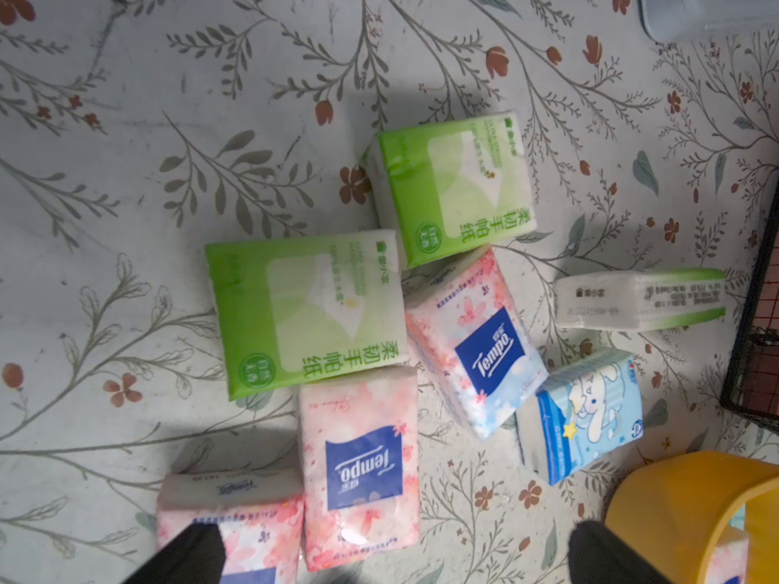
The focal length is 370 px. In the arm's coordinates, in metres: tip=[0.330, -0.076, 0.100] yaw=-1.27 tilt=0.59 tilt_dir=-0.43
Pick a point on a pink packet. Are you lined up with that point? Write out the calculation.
Pink packet: at (357, 466)
Spot straight below the gripper: (331, 461)
Gap right in the picture ≈ 0.011 m
Gap up in the picture ≈ -0.003 m
Picture right, in the arm's axes = (cos(yaw), sin(yaw)) = (cos(-1.27), sin(-1.27)) = (0.296, -0.955)
Picture up, in the arm's axes = (-sin(yaw), cos(yaw)) = (0.955, 0.296)
Move = gap right × picture right + gap up × picture up = 0.011 × (0.296, -0.955) + (-0.003) × (0.955, 0.296) = (0.000, -0.011) m
New position = tip + move = (0.330, -0.076) + (0.000, -0.011) = (0.330, -0.087) m
Length of the move = √(0.000² + (-0.011)²) = 0.011 m
Lined up (within 0.02 m)? 0.011 < 0.02, so yes
